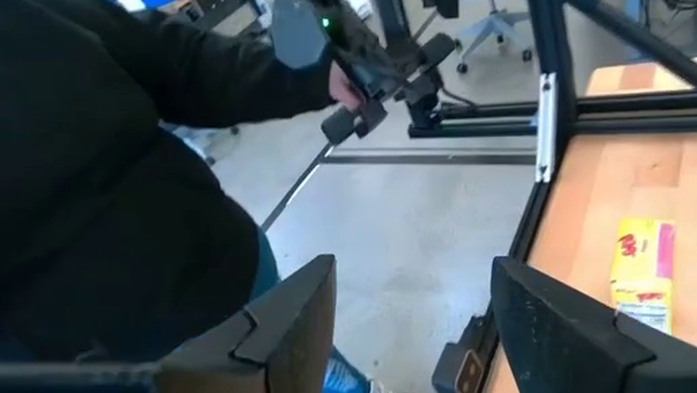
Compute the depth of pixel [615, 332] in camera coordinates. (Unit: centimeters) about 6.5 cm
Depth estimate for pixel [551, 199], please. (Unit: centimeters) about 58.0 cm
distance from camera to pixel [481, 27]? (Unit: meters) about 2.917 m
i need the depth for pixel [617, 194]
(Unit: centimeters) about 53.6 cm
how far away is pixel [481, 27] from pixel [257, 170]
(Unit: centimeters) about 177.9 cm
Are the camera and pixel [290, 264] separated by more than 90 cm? yes
